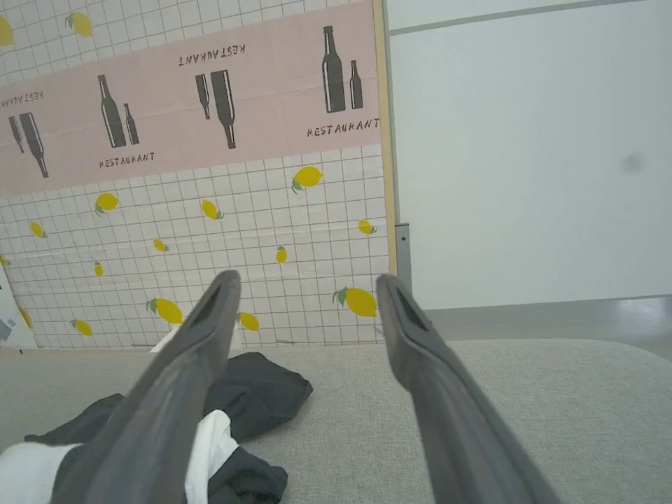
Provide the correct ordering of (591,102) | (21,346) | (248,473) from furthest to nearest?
(21,346), (591,102), (248,473)

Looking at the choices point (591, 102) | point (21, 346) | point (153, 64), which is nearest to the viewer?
point (153, 64)

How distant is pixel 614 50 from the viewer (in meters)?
0.943

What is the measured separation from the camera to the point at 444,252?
113.4cm

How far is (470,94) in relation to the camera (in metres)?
0.996

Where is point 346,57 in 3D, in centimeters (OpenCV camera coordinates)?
(2.4, -45.8, 81.6)

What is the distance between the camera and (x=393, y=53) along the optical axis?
3.180ft

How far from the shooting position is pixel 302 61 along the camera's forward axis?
822 mm

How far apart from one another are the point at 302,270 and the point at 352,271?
5.45 inches

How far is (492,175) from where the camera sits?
1.056 meters

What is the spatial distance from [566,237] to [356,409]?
1009mm

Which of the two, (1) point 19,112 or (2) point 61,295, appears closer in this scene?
(1) point 19,112

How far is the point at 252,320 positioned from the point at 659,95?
127.3 centimetres

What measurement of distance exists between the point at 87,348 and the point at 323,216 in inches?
38.44

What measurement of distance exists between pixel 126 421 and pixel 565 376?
446 millimetres

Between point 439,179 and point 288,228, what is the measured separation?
477mm

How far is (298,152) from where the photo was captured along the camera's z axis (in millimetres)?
884

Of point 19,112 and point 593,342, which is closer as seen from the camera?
point 593,342

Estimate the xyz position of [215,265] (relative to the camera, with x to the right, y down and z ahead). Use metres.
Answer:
(-0.356, 0.040, 0.993)

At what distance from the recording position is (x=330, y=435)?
0.325 m

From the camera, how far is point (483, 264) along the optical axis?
113.7 centimetres

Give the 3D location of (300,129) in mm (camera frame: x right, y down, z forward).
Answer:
(-91, -309, 868)

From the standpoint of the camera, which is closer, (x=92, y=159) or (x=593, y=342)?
(x=593, y=342)
